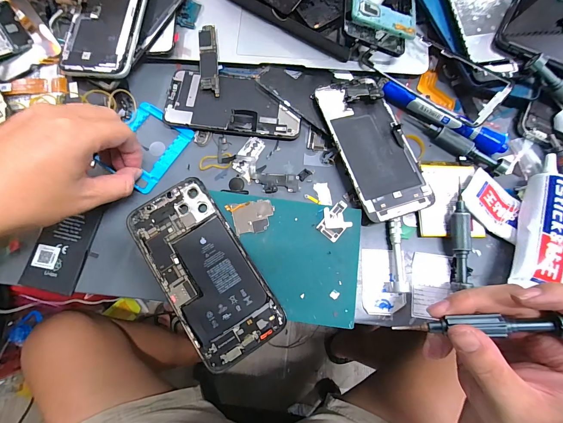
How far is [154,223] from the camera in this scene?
266 millimetres

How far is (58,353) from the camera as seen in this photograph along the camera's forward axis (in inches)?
17.53

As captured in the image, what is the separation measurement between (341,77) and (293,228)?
18.5cm

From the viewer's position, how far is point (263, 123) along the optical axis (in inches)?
12.02

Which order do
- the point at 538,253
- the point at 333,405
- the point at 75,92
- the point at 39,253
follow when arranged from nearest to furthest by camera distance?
1. the point at 538,253
2. the point at 39,253
3. the point at 75,92
4. the point at 333,405

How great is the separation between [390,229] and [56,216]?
0.28 meters

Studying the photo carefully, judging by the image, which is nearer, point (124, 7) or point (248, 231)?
point (248, 231)

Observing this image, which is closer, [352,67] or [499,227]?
[499,227]

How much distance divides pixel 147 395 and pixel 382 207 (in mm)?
489

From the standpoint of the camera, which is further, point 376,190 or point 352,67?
point 352,67

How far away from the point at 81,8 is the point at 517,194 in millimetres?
498

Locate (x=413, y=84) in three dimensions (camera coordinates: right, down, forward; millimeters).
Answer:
(149, -143, 325)

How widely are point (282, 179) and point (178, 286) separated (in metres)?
0.14

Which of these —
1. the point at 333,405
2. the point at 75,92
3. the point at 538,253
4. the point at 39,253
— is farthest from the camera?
the point at 333,405

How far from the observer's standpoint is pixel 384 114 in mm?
308

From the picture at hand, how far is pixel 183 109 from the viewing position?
310mm

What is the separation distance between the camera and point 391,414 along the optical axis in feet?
1.45

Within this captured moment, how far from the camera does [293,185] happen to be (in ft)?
0.96

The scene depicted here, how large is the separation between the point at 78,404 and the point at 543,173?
26.22 inches

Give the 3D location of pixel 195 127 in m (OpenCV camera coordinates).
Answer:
(-0.092, -0.089, 0.307)

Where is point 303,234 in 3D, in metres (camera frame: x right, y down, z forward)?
(0.020, 0.021, 0.267)

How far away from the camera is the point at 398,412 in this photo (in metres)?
0.43

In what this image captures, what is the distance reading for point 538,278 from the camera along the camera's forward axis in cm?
24.2
